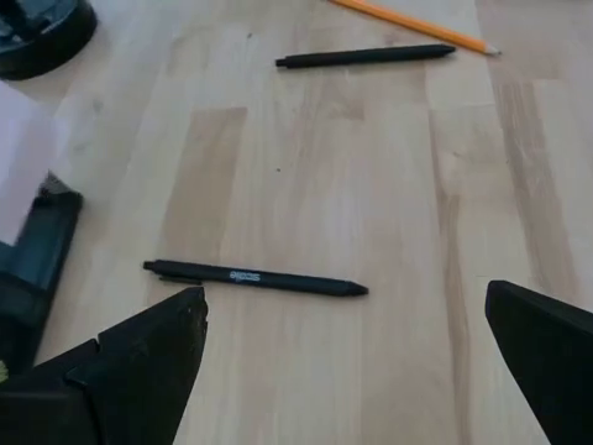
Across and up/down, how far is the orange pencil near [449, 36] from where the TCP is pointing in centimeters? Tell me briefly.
Shift 10.2 cm right and 9.0 cm up.

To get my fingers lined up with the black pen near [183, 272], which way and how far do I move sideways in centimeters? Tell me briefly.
My estimate is 9.0 cm left.

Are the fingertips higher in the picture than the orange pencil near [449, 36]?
No.

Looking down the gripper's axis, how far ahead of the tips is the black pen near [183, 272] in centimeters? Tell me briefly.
The black pen near [183, 272]: 13.3 cm.

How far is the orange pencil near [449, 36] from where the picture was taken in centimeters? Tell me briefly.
31.9 cm or so.

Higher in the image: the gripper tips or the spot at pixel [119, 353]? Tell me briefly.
The gripper tips are higher in the image.

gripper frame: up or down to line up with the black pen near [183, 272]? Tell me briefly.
Move down.

